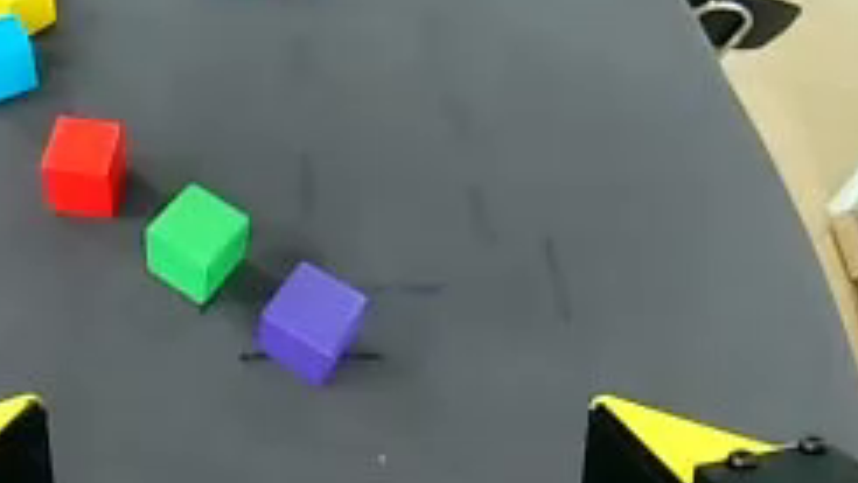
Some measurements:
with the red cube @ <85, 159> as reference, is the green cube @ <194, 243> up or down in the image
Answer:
down
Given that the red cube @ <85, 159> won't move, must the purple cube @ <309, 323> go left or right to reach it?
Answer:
left
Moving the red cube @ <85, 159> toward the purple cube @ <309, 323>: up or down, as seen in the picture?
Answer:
down
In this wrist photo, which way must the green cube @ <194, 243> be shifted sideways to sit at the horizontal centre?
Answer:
right
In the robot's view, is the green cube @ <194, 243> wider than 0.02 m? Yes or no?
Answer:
yes
